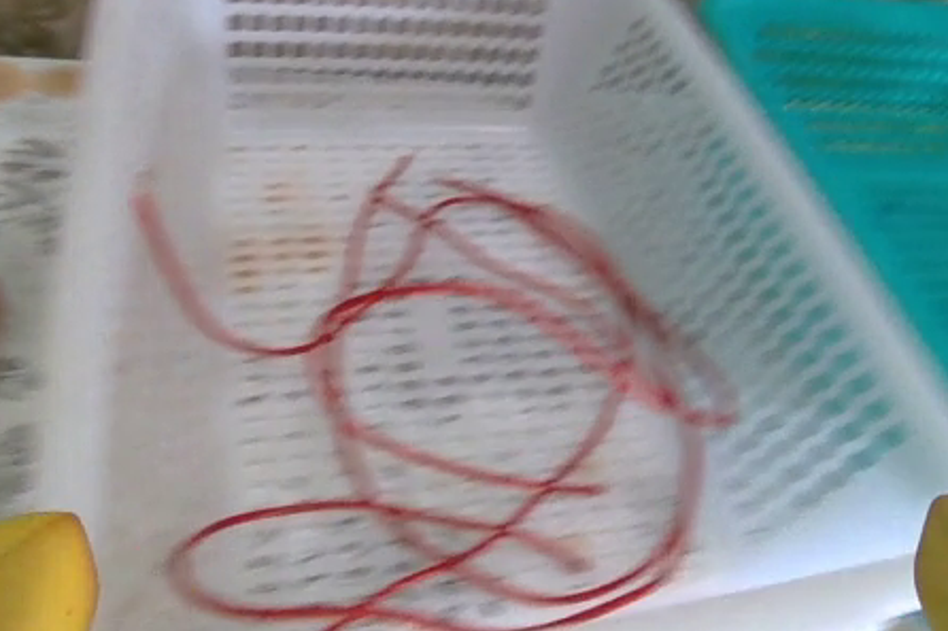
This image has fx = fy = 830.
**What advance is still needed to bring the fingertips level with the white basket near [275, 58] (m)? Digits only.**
0.353

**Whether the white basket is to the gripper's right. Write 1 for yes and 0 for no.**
0

